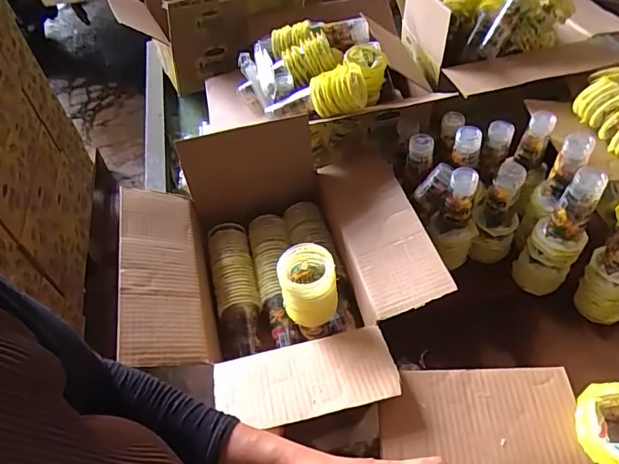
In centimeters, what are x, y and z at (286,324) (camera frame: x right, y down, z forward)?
(-3.6, 14.8, 74.4)

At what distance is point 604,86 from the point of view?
0.813m

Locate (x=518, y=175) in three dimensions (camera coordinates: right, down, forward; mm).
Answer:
(326, -88, 735)

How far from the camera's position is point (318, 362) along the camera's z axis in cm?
60.4

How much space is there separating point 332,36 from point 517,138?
0.399 meters

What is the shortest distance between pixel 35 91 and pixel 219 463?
1.508 meters

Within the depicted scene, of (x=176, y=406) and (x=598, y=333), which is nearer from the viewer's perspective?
(x=176, y=406)

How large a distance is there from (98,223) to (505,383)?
1615 mm

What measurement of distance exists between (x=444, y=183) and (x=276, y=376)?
0.399 metres

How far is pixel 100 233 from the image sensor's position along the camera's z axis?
1.769 m

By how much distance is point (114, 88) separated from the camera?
2.540m

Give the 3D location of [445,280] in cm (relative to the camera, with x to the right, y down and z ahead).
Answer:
(18.7, 6.7, 65.0)

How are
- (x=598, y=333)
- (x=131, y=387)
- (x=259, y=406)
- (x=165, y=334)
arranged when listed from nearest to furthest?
(x=131, y=387) → (x=259, y=406) → (x=165, y=334) → (x=598, y=333)

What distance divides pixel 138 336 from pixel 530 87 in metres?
0.803

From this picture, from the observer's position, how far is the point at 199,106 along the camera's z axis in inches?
45.35

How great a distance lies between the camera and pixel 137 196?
774mm

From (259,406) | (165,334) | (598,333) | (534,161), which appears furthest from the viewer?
(534,161)

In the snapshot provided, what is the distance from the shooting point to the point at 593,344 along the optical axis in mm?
735

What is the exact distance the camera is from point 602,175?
2.123 ft

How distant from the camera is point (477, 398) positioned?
561 millimetres

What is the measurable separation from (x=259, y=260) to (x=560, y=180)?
501 mm

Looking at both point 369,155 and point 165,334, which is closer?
point 165,334
